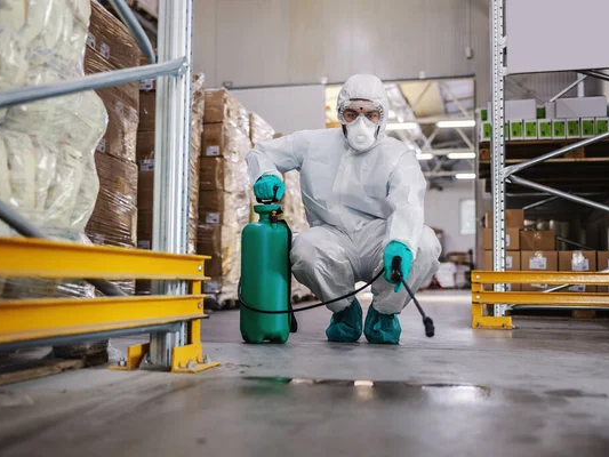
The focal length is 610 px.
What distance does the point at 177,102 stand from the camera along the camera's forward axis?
2501 millimetres

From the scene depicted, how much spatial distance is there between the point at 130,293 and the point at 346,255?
1403 millimetres

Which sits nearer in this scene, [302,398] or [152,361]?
[302,398]

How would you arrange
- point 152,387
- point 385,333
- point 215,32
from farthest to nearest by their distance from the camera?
1. point 215,32
2. point 385,333
3. point 152,387

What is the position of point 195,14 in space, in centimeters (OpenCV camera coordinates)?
(-190, -375, 1066)

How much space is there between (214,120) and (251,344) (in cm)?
325

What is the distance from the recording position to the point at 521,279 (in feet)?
15.0

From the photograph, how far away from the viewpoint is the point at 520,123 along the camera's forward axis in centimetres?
579

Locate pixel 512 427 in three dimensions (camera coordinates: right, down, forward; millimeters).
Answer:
(526, 505, 1564)

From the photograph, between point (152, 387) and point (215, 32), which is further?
point (215, 32)

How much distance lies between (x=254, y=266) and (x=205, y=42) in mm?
8162

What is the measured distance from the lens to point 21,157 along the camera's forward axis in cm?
211

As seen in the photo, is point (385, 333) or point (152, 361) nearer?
point (152, 361)

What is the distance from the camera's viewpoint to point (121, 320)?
1969 millimetres

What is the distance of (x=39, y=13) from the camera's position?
2.19 metres

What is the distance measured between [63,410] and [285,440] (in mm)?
661

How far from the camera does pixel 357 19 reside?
10158 mm

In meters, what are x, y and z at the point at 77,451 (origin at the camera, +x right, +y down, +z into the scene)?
(-0.49, 0.48, 1.30)

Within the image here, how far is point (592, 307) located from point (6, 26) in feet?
14.0

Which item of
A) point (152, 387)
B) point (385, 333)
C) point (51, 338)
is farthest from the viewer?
point (385, 333)

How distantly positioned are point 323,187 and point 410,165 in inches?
21.0

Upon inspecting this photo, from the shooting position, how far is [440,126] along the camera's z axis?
14.2 metres

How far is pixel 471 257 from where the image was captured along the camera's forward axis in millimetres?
18114
